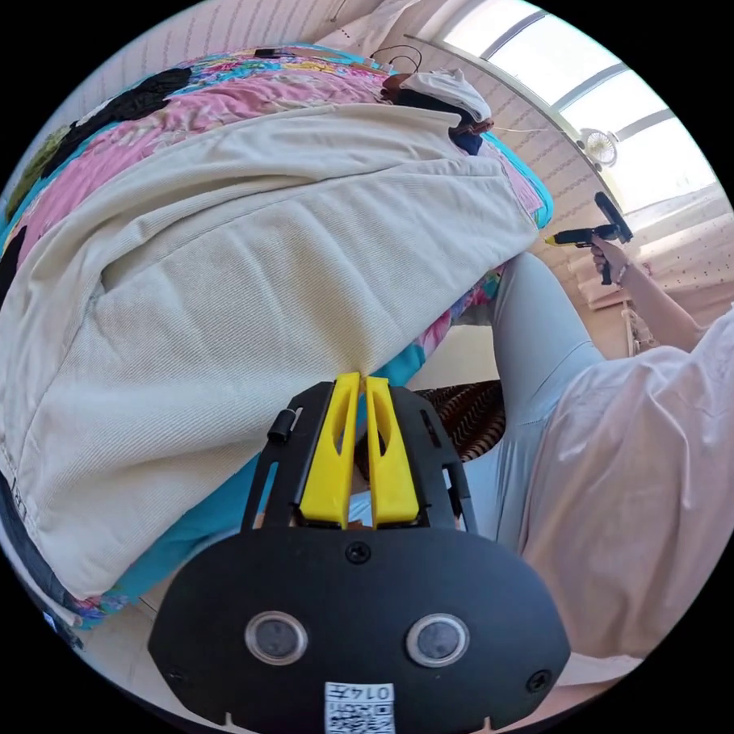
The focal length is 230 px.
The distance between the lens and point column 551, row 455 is 17.6 cm.
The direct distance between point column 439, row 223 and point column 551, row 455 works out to 30.6 cm.
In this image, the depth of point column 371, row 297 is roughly 19.7 cm.
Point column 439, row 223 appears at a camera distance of 25.7 cm.
